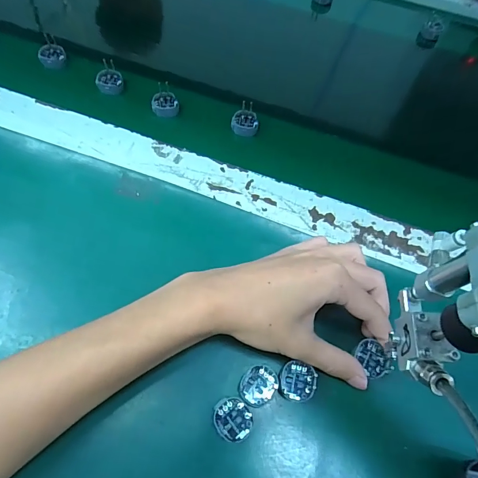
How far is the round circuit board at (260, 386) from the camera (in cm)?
25.5
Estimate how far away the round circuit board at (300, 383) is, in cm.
25.9
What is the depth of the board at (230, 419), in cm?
24.6
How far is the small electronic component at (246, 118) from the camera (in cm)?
38.8
